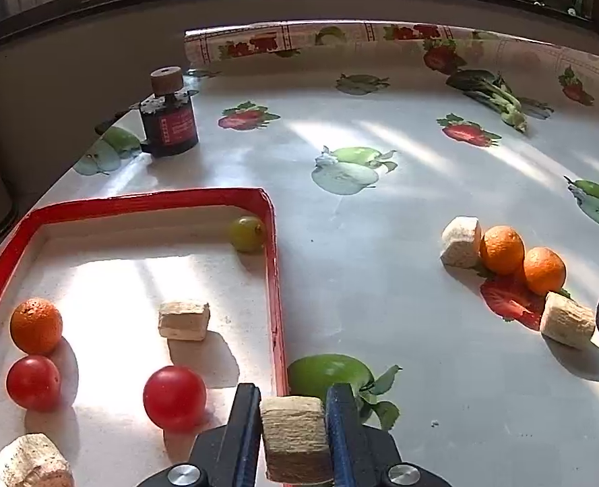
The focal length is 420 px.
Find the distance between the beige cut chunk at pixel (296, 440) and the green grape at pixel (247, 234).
The distance is about 200 millimeters.
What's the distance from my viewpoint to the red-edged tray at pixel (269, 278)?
The camera is 257 millimeters from the red-edged tray at pixel (269, 278).
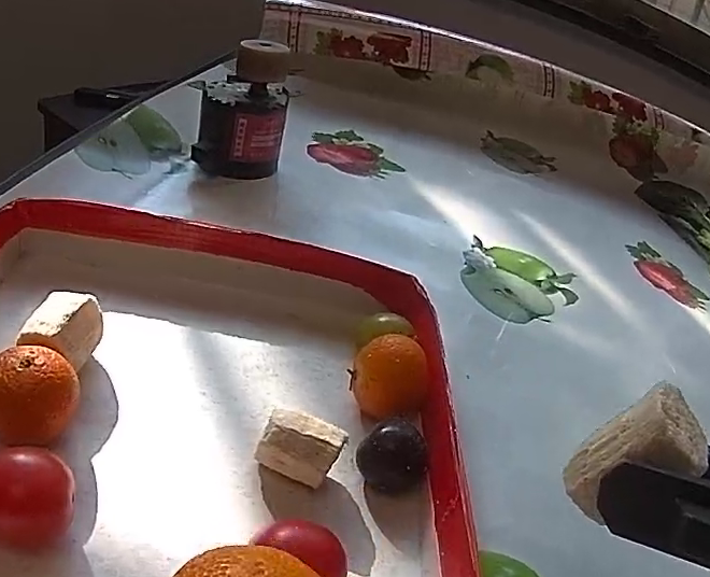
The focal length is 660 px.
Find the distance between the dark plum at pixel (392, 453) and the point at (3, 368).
The distance is about 139 millimeters.
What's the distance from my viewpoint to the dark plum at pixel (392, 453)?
The camera is 233 millimeters from the dark plum at pixel (392, 453).
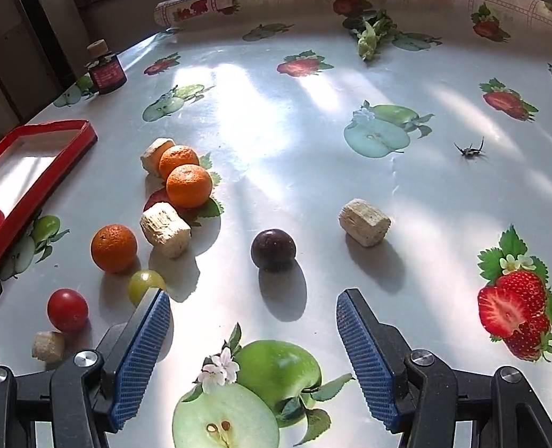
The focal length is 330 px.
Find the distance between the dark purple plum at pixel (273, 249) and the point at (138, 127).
The distance is about 274 millimeters.
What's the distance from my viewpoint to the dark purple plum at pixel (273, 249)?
The camera is 195 millimeters from the dark purple plum at pixel (273, 249).
